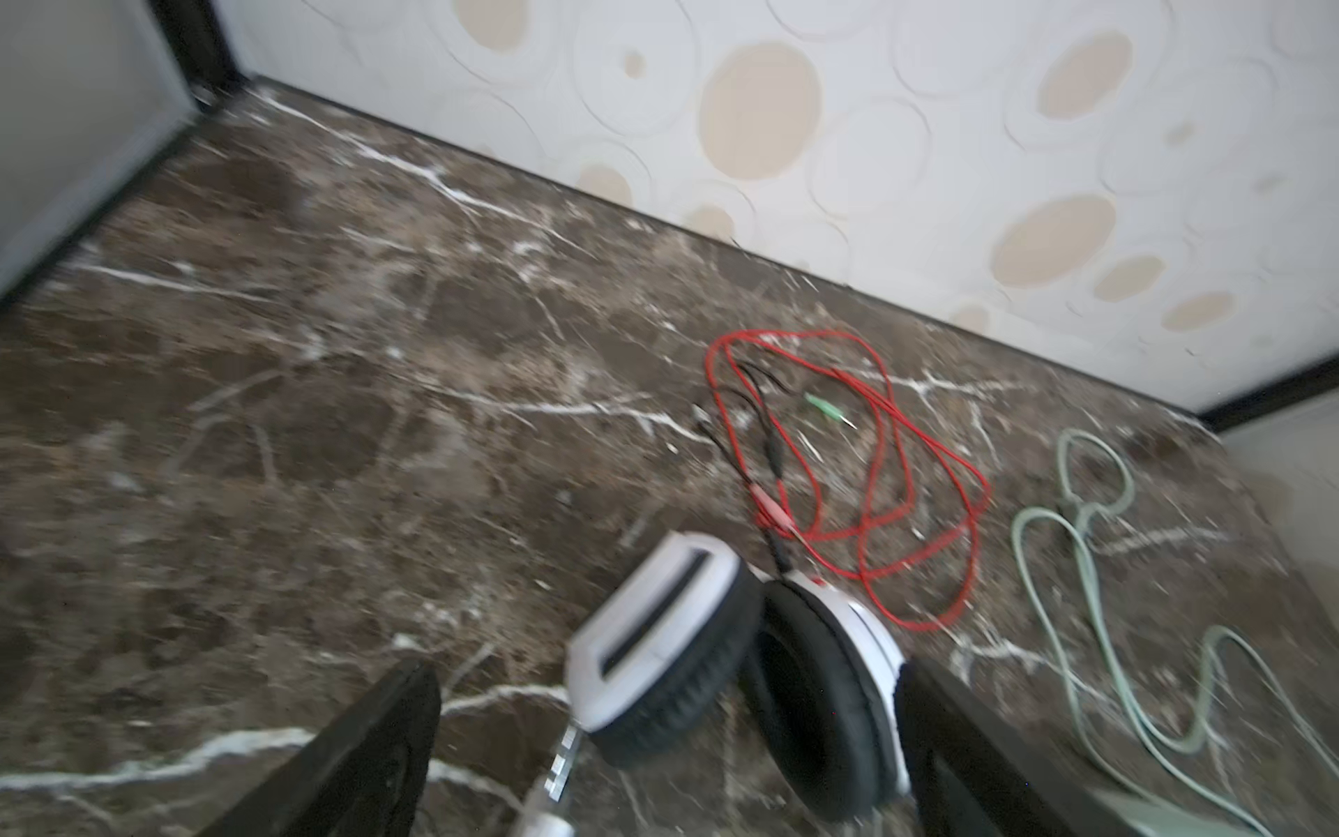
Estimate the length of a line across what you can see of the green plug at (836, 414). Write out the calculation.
Actual size ≈ 5.1 cm
Edges: (807, 393), (854, 428)
Apparent size = √((854 - 807)² + (428 - 393)²) = 59 px
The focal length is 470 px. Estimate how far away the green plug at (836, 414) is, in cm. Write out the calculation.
Depth = focal length × actual size / apparent size = 470 × 5.1 / 59 = 40.6 cm
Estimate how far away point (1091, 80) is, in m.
0.367
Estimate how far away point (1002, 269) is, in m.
0.508
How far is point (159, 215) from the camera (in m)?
0.289
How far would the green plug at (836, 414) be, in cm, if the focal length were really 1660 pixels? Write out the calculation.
Depth = focal length × actual size / apparent size = 1660 × 5.1 / 59 = 143.5 cm
